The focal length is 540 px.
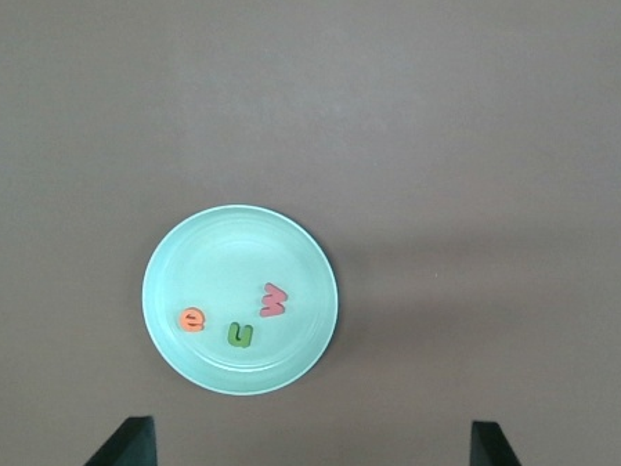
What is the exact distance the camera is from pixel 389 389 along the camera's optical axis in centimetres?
57.3

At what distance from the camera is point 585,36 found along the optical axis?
1.684 feet

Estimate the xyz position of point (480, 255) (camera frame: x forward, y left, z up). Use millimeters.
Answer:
(548, -178, -23)

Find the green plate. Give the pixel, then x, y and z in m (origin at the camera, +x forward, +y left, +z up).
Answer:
[176, 266], at (0.570, 0.138, -0.035)

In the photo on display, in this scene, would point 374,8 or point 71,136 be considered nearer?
point 374,8

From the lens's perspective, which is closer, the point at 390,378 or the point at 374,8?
the point at 374,8

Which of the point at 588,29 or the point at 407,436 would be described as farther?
the point at 407,436

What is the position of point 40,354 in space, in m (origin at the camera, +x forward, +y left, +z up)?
(0.600, 0.291, -0.132)

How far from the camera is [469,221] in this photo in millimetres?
545

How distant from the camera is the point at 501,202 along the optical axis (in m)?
0.540

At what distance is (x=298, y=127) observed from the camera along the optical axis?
548 millimetres

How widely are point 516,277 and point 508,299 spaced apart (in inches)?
0.99

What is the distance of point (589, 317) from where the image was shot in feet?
1.787

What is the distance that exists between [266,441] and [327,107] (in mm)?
367

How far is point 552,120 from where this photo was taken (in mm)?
526

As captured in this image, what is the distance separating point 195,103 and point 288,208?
0.142m

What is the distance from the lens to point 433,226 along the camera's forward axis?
54.9cm

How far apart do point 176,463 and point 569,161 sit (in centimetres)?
53.5
